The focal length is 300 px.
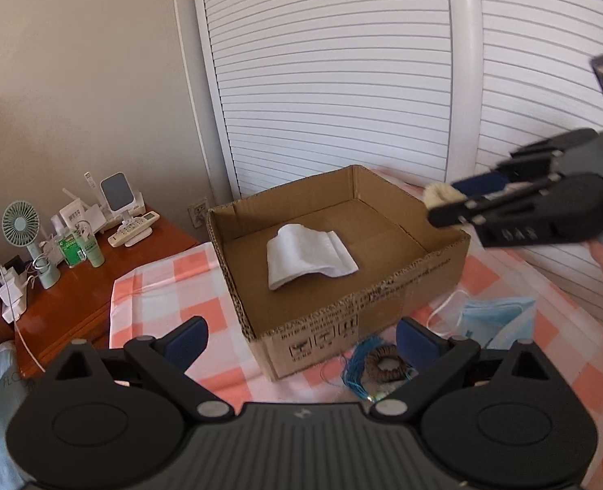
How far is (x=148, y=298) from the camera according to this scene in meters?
0.390

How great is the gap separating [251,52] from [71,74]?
0.511m

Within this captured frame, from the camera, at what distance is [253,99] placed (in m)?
0.768

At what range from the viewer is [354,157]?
25.61 inches

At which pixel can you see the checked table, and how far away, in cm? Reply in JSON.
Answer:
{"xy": [163, 284], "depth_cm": 41.2}

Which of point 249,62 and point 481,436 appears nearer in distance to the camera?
point 481,436

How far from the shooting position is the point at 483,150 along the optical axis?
41.0 centimetres

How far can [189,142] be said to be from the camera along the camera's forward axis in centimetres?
91.9

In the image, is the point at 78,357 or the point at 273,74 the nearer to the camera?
the point at 78,357

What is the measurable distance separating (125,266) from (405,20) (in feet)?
2.344

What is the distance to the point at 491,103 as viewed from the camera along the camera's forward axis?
35.8 cm

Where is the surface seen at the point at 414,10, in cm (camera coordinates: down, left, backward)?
(-39.9, -19.1, -37.4)

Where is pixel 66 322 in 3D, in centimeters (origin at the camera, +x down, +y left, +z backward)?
(14.5, 44.7, -43.4)

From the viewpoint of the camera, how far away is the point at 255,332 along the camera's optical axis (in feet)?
1.019

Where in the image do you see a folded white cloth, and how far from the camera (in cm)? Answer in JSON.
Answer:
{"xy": [306, 255], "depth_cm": 36.4}

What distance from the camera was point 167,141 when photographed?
33.88 inches

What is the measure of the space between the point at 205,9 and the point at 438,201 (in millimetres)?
910

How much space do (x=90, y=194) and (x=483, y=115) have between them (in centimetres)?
97.7
